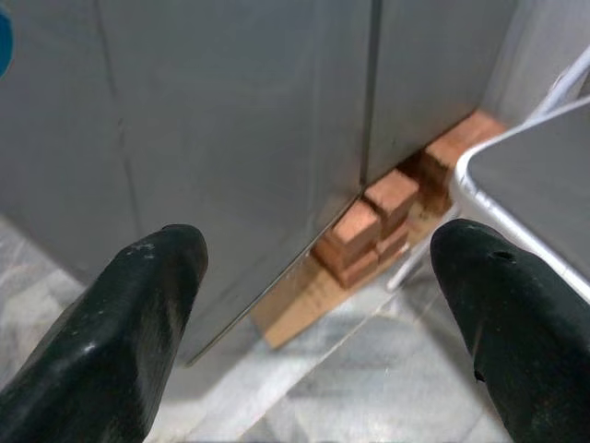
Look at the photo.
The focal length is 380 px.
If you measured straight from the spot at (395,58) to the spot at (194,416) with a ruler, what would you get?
about 763 millimetres
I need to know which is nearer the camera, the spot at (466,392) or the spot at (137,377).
the spot at (137,377)
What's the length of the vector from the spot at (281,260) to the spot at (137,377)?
about 654 millimetres
